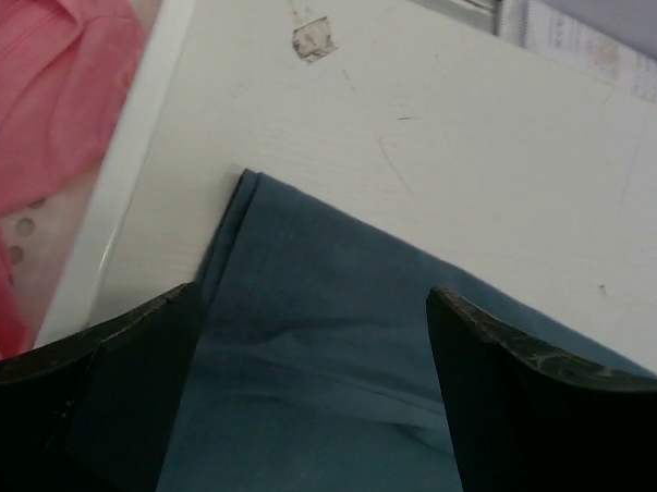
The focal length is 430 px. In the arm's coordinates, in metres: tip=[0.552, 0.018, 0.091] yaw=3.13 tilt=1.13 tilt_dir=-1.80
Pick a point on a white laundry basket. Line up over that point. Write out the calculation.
White laundry basket: pixel (60, 237)
Going straight down, the gripper lands at: (263, 306)
Gap right in the picture ≈ -0.089 m
Gap up in the picture ≈ 0.027 m
Picture right, in the arm's axes = (cos(yaw), sin(yaw)) = (cos(3.13), sin(3.13)) = (-1.000, 0.012)
Picture up, in the arm's axes = (-sin(yaw), cos(yaw)) = (-0.012, -1.000)
Move = gap right * picture right + gap up * picture up = -0.089 * (-1.000, 0.012) + 0.027 * (-0.012, -1.000) = (0.089, -0.028) m
New position = tip + move = (0.552, 0.018) + (0.089, -0.028) = (0.641, -0.010) m
Distance to move = sqrt(0.089^2 + (-0.028)^2) = 0.093 m
Already lined up (within 0.02 m)? 0.093 >= 0.02, so no
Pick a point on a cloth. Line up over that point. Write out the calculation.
Cloth: pixel (65, 41)
Going straight down, the gripper lands at: (263, 306)
Gap right in the picture ≈ -0.093 m
Gap up in the picture ≈ 0.107 m
Picture right, in the arm's axes = (cos(yaw), sin(yaw)) = (cos(3.13), sin(3.13)) = (-1.000, 0.012)
Picture up, in the arm's axes = (-sin(yaw), cos(yaw)) = (-0.012, -1.000)
Move = gap right * picture right + gap up * picture up = -0.093 * (-1.000, 0.012) + 0.107 * (-0.012, -1.000) = (0.092, -0.108) m
New position = tip + move = (0.552, 0.018) + (0.092, -0.108) = (0.644, -0.090) m
Distance to move = sqrt(0.092^2 + (-0.108)^2) = 0.142 m
Already lined up (within 0.02 m)? 0.142 >= 0.02, so no
